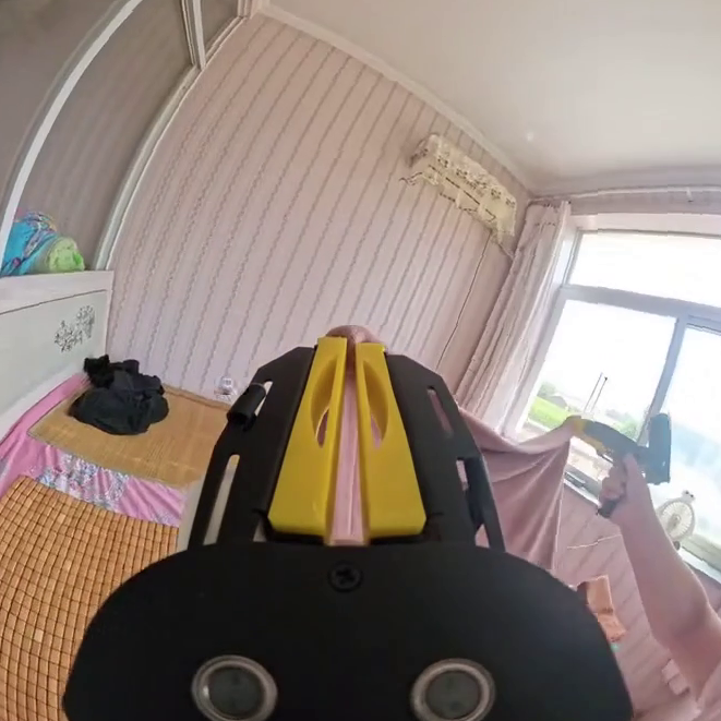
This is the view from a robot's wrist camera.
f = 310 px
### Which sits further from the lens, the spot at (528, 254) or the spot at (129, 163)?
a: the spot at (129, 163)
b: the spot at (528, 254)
b

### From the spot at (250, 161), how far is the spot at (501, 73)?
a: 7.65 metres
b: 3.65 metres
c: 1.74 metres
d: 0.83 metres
c

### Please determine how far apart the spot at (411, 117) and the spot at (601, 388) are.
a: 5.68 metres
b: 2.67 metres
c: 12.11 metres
b

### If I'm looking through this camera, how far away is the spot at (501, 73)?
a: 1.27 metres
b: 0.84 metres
a

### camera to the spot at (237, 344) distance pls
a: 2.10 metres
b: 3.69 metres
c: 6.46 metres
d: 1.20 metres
a

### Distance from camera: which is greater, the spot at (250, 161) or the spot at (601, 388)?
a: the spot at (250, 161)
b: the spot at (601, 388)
b

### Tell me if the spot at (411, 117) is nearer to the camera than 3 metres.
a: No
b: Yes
b

